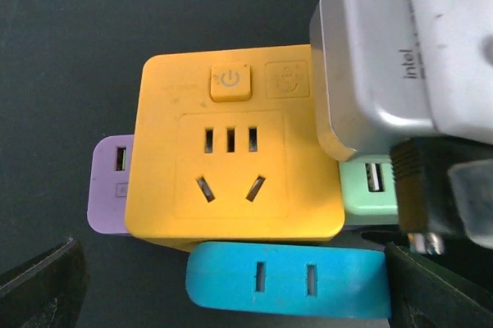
### How far to the left or right of where the gripper is pointing is the plug at pixel (262, 278)?
Right 0.3 inches

### Along the line the hand is pointing, how far ahead of the fingertips does the yellow plastic multi-face socket cube lie?
Approximately 0.3 inches

### gripper axis vs the yellow plastic multi-face socket cube: inside 2 inches?
Yep

